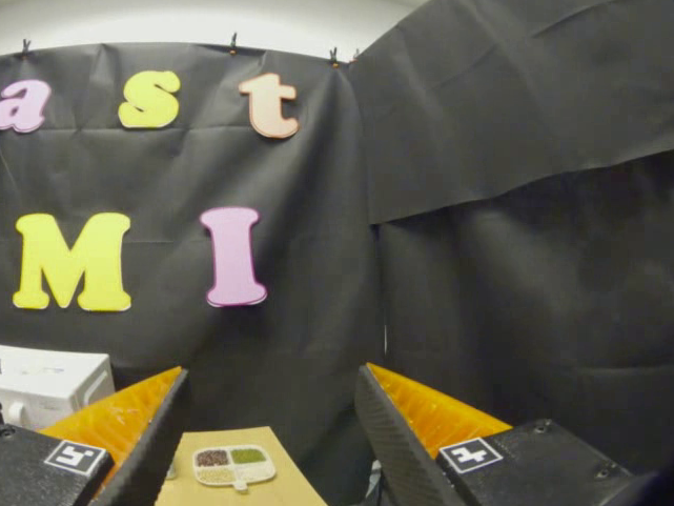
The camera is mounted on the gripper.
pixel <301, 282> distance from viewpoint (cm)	97.9
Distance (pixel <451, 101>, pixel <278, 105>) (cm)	55.5
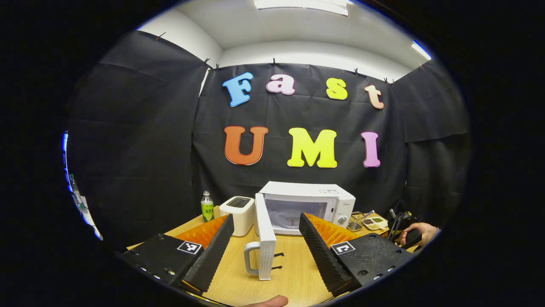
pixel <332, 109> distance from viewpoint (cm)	89.1
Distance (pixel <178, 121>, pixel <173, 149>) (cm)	22.5
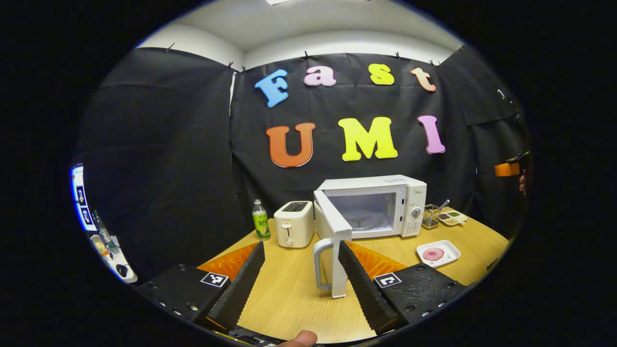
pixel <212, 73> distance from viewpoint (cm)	72.9
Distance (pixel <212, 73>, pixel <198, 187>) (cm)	94.1
